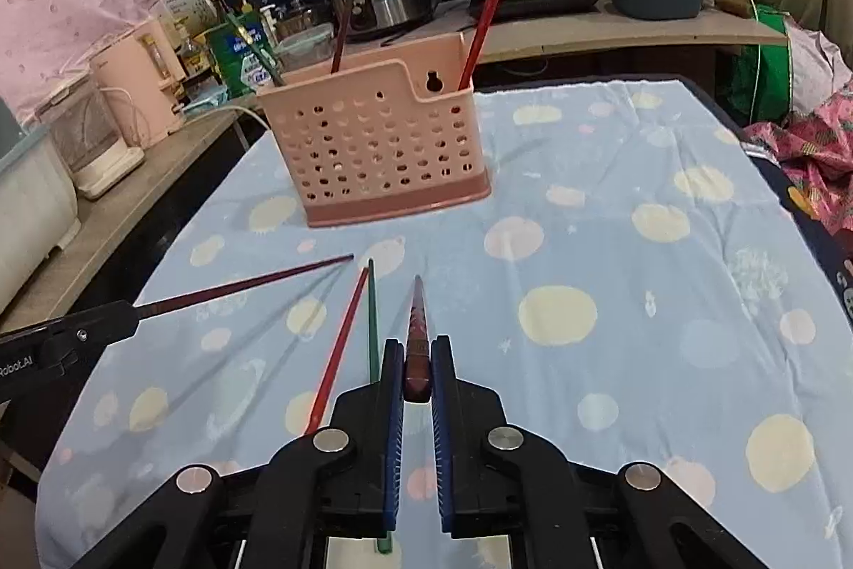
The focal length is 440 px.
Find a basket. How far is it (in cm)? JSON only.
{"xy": [373, 142], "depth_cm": 38.1}
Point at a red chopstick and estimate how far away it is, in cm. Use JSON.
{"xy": [350, 313], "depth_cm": 33.5}
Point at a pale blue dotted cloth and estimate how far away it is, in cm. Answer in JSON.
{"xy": [639, 300], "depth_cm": 27.3}
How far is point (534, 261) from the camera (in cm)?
32.5
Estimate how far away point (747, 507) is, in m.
0.151
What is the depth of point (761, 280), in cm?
24.9
